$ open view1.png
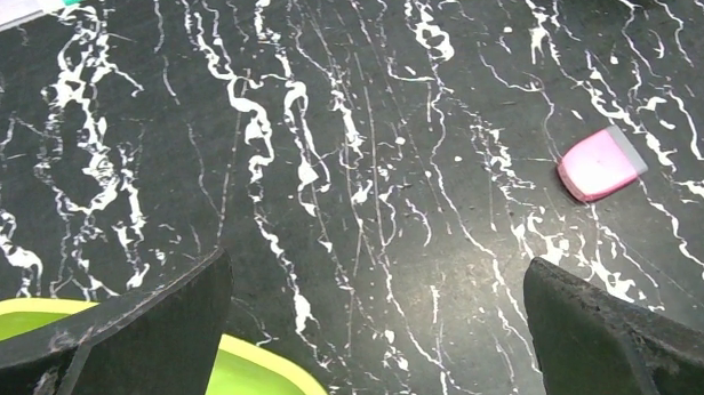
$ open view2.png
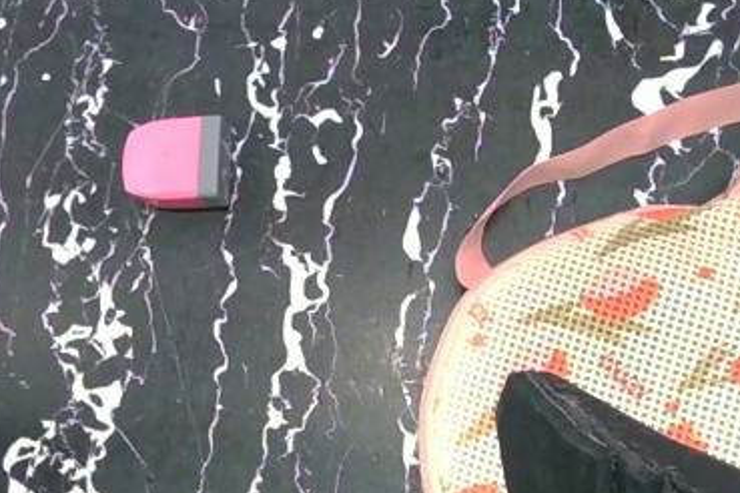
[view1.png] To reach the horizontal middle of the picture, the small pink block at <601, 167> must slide left.
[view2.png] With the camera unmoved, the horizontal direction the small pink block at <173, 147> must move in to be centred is right.
